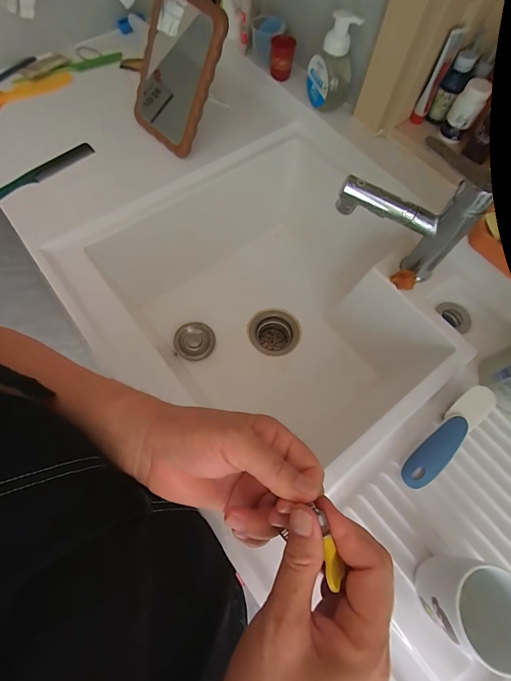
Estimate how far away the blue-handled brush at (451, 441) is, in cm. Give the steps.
Opposite edges: (488, 388), (406, 486)
Physical size across the view ≈ 16.9 cm
Size in the image = √((488 − 406)² + (486 − 388)²) = 128 px
Focal length ≈ 330 px
Distance from the camera = focal length × physical size ÷ size in the image = 330 × 16.9 ÷ 128 = 43.6 cm
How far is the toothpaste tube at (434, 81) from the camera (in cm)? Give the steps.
Opposite edges: (461, 26), (414, 124)
Physical size across the view ≈ 17.7 cm
Size in the image = √((461 − 414)² + (124 − 26)²) = 109 px
Distance from the camera = focal length × physical size ÷ size in the image = 330 × 17.7 ÷ 109 = 53.6 cm
